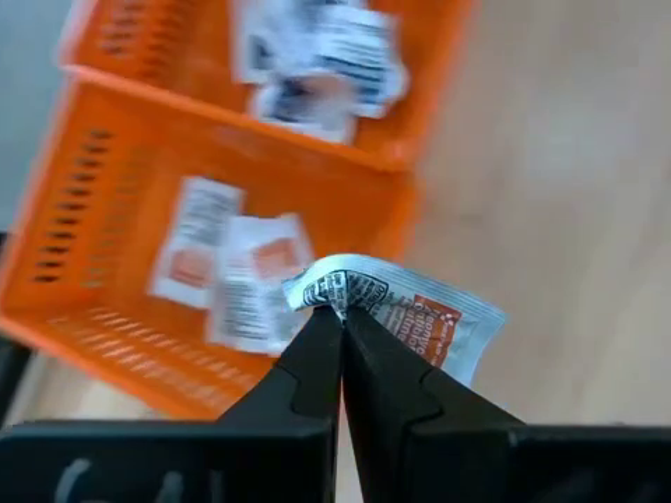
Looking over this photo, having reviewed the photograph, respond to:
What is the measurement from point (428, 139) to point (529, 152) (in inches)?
1.72

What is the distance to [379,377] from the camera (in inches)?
2.89

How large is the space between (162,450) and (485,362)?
0.186 meters

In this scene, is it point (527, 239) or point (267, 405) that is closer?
point (267, 405)

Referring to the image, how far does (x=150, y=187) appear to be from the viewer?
0.227 m

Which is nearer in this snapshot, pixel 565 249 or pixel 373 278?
pixel 373 278

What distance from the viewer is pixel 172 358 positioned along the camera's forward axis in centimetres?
19.6

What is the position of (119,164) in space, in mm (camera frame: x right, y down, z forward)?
(-104, -42, 210)

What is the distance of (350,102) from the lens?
0.683 ft

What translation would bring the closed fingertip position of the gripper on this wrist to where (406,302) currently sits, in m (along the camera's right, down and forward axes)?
(0.014, -0.007, 0.003)

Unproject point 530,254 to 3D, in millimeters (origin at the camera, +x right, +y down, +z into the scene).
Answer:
(83, 2, 200)

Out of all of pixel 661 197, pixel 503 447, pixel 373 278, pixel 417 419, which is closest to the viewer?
pixel 503 447

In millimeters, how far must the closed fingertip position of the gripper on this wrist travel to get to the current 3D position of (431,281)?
24

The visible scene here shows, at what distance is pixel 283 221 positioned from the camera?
0.708 ft

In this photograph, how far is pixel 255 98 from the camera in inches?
8.59

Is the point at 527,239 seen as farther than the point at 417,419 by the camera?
Yes

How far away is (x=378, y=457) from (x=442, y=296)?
0.049 m

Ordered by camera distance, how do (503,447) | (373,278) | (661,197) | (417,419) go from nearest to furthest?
(503,447), (417,419), (373,278), (661,197)

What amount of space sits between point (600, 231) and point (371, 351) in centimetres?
15.8

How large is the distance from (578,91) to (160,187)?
200 millimetres

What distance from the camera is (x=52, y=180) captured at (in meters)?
0.183

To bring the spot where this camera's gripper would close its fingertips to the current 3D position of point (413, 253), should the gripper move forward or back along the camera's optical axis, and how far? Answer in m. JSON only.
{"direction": "forward", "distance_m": 0.098}

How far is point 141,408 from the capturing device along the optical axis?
22.4 cm

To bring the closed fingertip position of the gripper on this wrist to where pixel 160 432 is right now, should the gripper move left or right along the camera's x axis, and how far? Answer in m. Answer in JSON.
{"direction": "left", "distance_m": 0.016}

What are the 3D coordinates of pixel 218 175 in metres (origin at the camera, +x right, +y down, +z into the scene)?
(-0.059, -0.038, 0.224)

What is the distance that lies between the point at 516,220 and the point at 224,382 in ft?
0.474

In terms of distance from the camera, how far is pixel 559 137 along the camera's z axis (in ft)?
0.663
